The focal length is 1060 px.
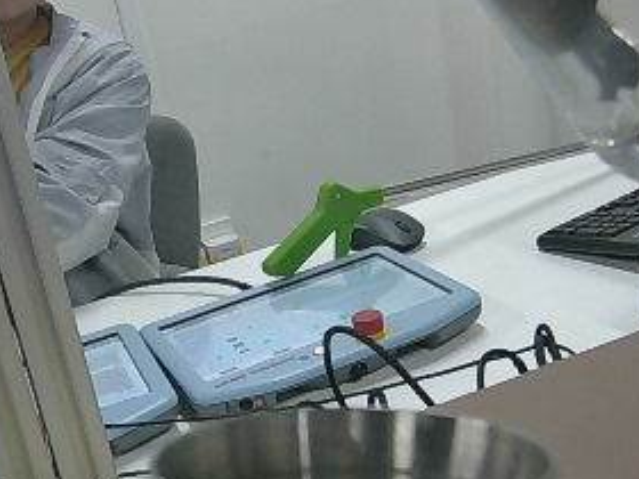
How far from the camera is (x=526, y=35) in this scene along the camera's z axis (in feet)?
0.516

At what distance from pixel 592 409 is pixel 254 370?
38.5 centimetres

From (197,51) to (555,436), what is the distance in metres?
2.102

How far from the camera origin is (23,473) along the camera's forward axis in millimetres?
554

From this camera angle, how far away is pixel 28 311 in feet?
1.755

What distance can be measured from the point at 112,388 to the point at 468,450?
86.2 centimetres

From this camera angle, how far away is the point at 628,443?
606mm

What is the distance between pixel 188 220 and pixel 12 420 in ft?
3.765

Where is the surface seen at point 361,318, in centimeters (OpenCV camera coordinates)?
(3.8, 7.2, 97.4)

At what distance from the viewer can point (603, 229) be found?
1.158 metres

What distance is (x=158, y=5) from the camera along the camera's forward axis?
2.538 m

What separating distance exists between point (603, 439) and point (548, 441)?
0.100 feet

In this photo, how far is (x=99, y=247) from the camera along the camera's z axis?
4.182 feet

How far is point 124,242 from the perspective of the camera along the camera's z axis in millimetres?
1351

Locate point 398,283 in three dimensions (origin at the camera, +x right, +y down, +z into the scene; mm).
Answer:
(81, 46, 1100)

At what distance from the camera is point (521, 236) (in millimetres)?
1249

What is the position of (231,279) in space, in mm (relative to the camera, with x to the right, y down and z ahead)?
(-105, 48, 1256)
